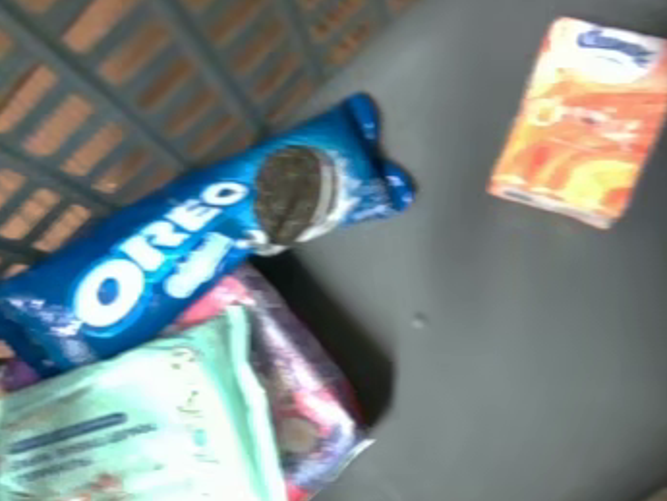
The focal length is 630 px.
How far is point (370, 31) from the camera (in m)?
0.281
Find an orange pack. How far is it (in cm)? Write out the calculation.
Position in the image: (608, 74)
Endpoints: (527, 95), (653, 144)
Span in pixels = sqrt((653 - 527)^2 + (144 - 95)^2) = 135 px
Physical span ≈ 5.4 cm
Distance from the camera = focal length * physical span / span in pixels = 630 * 5.4 / 135 = 25.2 cm
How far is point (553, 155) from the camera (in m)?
0.268
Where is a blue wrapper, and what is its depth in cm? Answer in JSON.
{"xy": [97, 298], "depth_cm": 25.4}
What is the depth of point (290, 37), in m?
0.249
